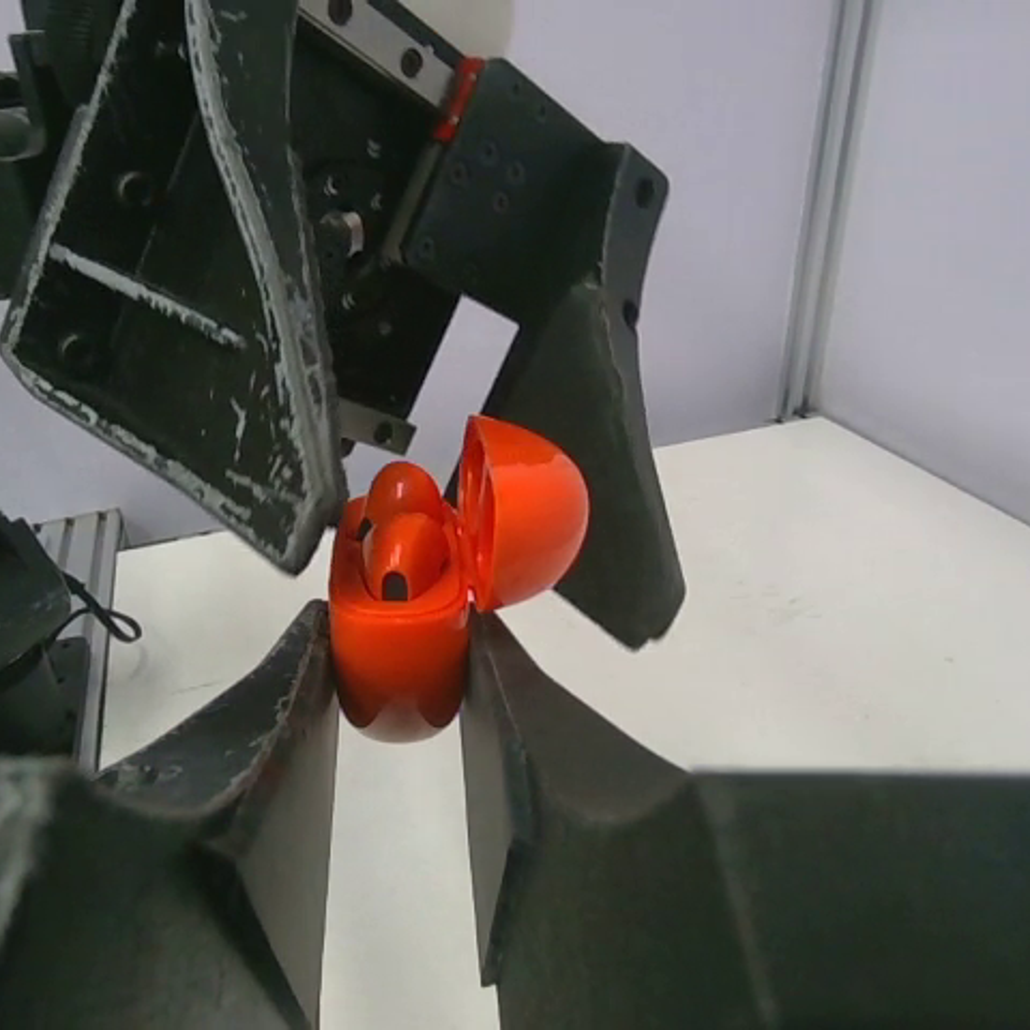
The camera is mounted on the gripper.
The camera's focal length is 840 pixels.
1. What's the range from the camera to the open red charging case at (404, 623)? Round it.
4 in
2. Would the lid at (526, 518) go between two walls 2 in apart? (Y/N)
Y
